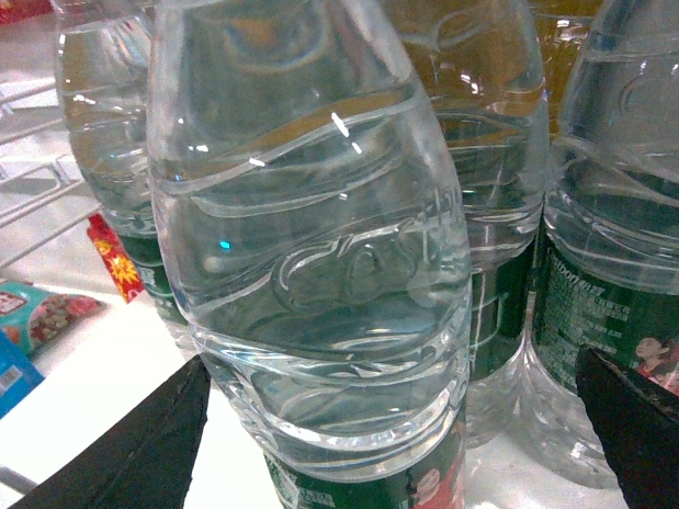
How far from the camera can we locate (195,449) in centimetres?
9.1

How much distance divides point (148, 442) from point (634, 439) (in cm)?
8.7

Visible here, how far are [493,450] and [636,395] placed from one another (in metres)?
0.166

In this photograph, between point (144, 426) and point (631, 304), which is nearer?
point (144, 426)

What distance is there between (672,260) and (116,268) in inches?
26.50

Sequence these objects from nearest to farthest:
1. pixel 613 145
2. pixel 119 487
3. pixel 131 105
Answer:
pixel 119 487 → pixel 613 145 → pixel 131 105

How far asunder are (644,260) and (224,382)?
0.110 meters

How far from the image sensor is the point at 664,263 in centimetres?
11.1

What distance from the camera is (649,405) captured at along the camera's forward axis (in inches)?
2.98

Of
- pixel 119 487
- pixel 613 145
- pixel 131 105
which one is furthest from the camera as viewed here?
pixel 131 105

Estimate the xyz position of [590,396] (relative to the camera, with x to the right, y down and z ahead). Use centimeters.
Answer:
(5.4, 3.1, 9.3)

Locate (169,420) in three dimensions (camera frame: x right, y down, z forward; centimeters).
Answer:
(-3.1, 3.0, 7.9)

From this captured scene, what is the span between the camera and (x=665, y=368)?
0.429 ft

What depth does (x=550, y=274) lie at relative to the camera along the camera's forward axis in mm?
147

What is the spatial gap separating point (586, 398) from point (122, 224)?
0.598 ft

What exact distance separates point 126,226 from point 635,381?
7.36 inches

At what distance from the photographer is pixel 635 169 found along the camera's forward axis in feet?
0.337

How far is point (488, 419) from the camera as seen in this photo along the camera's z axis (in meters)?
0.210

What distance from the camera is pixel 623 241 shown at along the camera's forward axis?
0.371 ft

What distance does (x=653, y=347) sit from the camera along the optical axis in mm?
127

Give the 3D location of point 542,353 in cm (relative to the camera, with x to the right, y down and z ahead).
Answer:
(7.8, 3.8, 16.6)

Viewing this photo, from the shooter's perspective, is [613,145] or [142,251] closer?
[613,145]

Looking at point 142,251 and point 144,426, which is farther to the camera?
point 142,251
